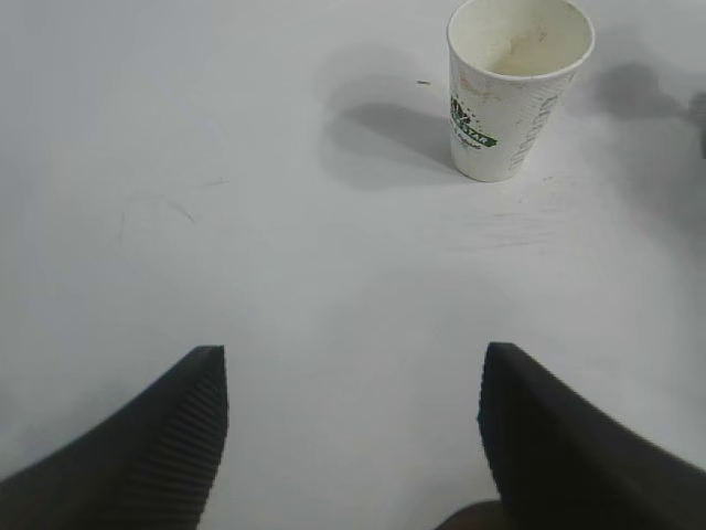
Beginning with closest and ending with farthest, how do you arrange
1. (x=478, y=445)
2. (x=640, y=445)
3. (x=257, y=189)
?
(x=640, y=445) < (x=478, y=445) < (x=257, y=189)

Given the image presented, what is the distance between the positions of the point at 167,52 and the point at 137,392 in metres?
0.323

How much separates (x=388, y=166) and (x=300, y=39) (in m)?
0.172

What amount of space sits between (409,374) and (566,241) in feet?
0.504

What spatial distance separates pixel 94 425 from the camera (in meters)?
0.364

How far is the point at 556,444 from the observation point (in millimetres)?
85

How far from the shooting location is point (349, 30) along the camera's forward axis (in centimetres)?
54.1

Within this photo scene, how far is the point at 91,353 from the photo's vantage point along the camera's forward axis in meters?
0.387

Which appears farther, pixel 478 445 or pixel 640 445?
pixel 478 445

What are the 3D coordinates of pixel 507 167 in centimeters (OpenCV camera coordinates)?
(11.1, -6.2, 42.9)

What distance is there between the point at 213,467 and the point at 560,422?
0.067m

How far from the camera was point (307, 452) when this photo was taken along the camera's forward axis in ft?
1.148

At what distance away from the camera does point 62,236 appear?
17.14 inches

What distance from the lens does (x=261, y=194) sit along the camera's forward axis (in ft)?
1.471

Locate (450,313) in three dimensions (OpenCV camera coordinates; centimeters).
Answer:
(6.2, 4.3, 39.2)

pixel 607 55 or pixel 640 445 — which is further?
pixel 607 55

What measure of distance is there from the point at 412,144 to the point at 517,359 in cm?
37.5

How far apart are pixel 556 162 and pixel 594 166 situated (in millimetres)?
29

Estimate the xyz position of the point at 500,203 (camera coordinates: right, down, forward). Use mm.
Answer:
(107, -35, 436)

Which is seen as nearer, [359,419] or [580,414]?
[580,414]

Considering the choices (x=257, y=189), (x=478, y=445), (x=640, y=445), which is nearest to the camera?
(x=640, y=445)

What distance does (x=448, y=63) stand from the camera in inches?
20.35

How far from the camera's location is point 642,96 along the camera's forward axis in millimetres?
485
